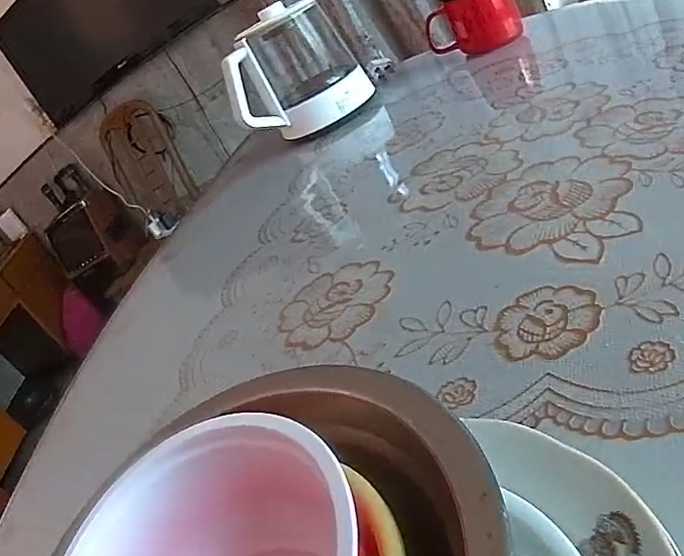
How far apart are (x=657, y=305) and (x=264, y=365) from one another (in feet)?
0.808

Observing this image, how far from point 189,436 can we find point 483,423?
100mm

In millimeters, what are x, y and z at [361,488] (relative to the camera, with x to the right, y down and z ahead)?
(4, 48, 133)

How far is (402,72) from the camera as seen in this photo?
31.94 inches

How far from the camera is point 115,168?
97.45 inches

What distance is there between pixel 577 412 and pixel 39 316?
3.075m

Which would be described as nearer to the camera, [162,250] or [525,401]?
[525,401]

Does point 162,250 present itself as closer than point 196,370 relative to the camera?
No

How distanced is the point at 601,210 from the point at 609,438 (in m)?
0.171

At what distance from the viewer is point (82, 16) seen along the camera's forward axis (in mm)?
2112

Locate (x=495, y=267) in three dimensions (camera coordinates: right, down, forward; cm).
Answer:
(8.9, -0.7, 34.3)

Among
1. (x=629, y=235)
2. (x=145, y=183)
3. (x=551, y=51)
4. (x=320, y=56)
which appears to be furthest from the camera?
(x=145, y=183)

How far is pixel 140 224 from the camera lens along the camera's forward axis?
2607mm

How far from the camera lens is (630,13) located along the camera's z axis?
62.9 centimetres

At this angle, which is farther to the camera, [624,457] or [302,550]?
[624,457]

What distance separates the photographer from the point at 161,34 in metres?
2.119

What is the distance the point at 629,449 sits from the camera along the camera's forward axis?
205mm

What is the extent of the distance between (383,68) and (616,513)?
768mm

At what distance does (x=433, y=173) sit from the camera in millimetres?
495

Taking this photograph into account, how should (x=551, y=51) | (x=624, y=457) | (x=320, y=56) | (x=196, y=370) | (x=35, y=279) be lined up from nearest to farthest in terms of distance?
(x=624, y=457), (x=196, y=370), (x=551, y=51), (x=320, y=56), (x=35, y=279)

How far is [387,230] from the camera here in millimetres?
451

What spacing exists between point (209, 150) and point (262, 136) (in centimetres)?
157.4

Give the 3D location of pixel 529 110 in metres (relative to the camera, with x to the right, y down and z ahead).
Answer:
(0.160, -0.156, 0.508)
